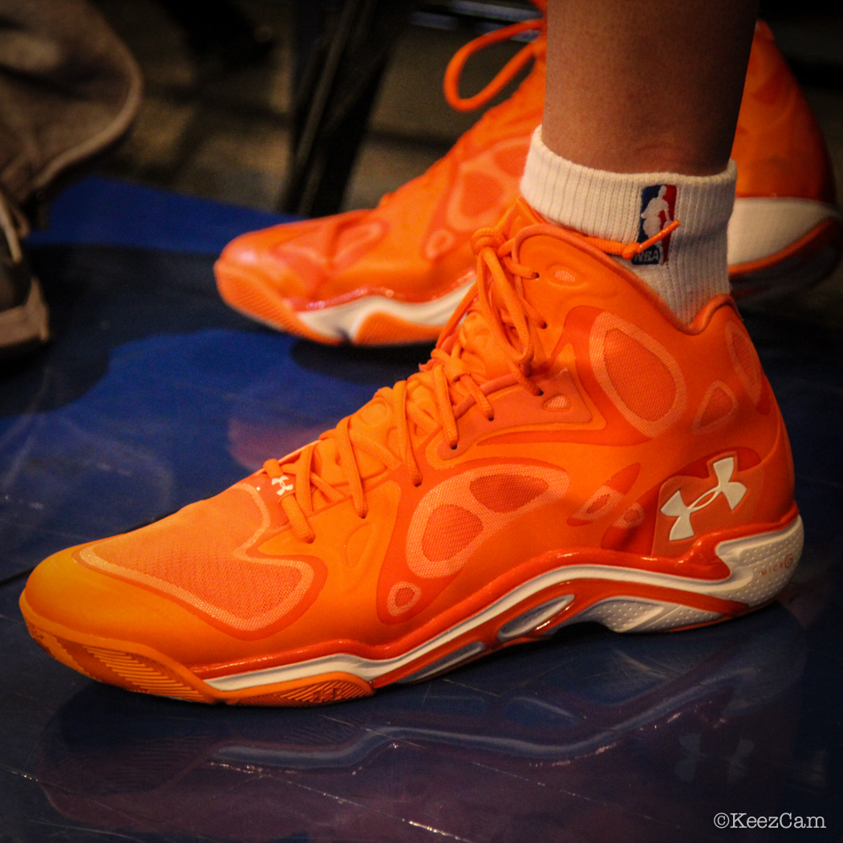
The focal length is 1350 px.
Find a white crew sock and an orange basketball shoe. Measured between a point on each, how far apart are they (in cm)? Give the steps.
White crew sock: at (642, 220), depth ≈ 52.7 cm
Orange basketball shoe: at (462, 502), depth ≈ 54.7 cm
Offset across the image ≈ 13.1 cm
Depth offset = 54.7 - 52.7 = 2.0 cm
Total distance = sqrt(offset across the image^2 + depth offset^2) = sqrt(13.1^2 + 2.0^2) = 13.3 cm
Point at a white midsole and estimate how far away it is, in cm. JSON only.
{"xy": [731, 588], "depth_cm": 57.0}
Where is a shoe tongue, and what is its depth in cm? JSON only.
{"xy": [422, 384], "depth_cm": 56.6}
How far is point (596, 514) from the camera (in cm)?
55.2
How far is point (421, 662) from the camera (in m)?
0.549
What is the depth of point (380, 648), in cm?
54.5
